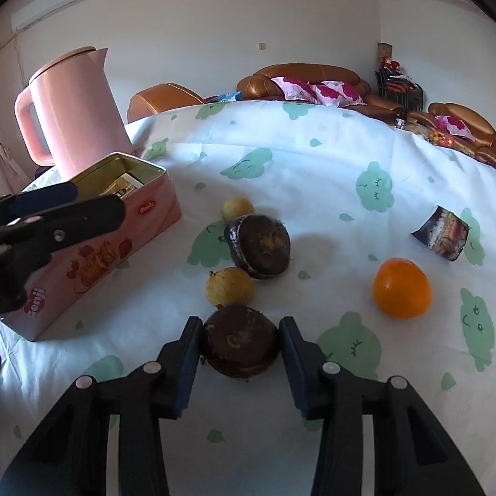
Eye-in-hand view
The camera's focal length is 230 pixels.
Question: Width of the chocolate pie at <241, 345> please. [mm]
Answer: 37 mm

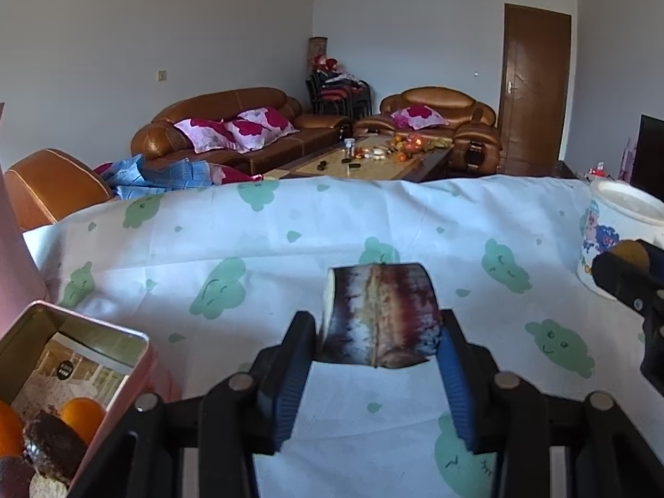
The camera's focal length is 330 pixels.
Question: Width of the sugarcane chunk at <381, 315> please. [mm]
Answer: 38 mm

